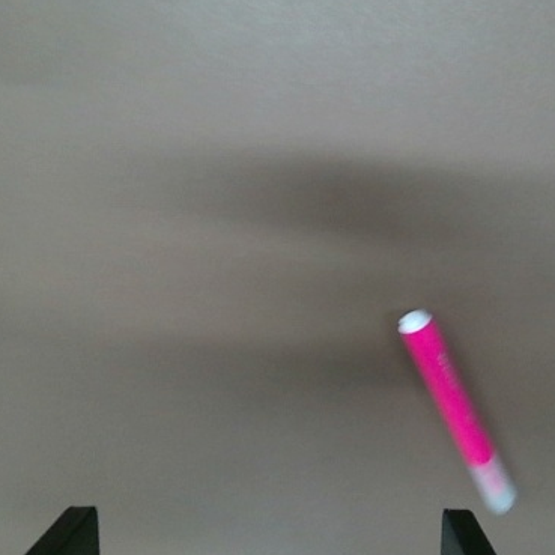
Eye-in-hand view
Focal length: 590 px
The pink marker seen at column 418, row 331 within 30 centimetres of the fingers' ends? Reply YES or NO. YES
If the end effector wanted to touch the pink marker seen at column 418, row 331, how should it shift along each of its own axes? right by 6.7 centimetres, then up by 3.5 centimetres, then forward by 14.0 centimetres
